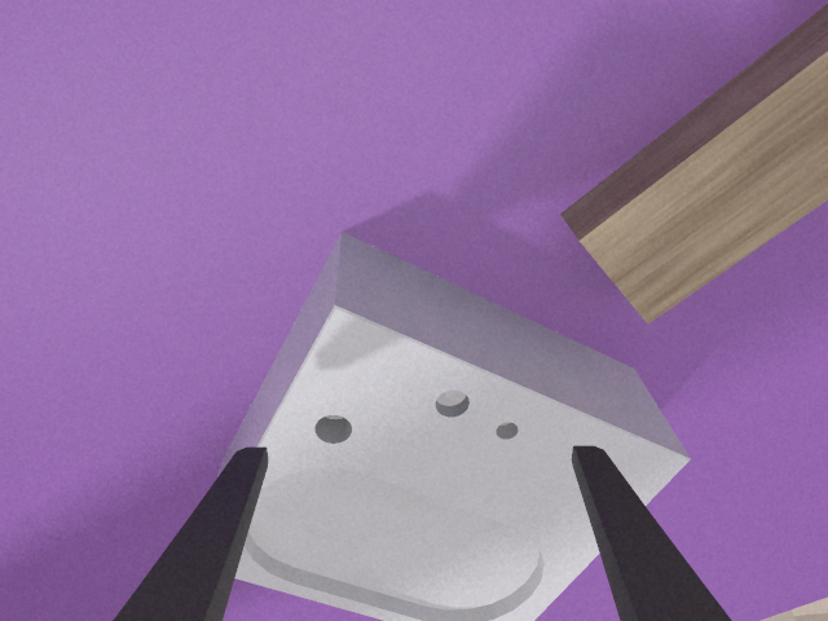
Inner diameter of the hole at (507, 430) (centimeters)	0.6
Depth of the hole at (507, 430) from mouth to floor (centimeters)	0.5
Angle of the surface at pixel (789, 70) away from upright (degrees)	1
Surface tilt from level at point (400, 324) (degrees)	90
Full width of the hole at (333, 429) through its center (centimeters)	0.9
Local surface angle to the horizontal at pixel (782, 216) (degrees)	0
